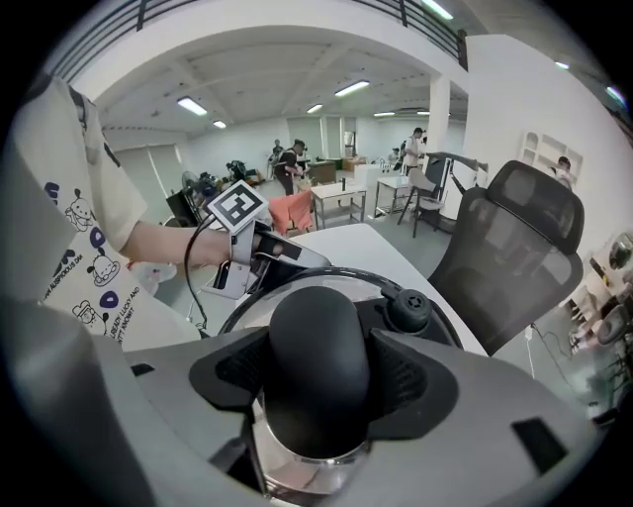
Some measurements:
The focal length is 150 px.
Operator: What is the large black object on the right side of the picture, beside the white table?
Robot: It is an office chair with a mesh back and a headrest.
Operator: Compute the depth of the spot at pixel <211, 152> in camera coordinates.
Robot: Approximately 403 centimetres.
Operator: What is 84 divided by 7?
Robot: 84 divided by 7 is 12.
Operator: For this photo, is the spot at pixel <397, 245> or the knob at <316, 337> closer to the camera?
Robot: The knob at <316, 337>.
Operator: Could you estimate how far the spot at pixel <265, 239> is from the camera?
Robot: Approximately 19 centimetres.
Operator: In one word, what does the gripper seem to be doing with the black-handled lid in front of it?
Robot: Grasping
Operator: The spot at pixel <255, 134> is how far from the knob at <316, 337>?
Robot: Approximately 667 centimetres.
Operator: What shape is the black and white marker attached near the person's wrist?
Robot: Square
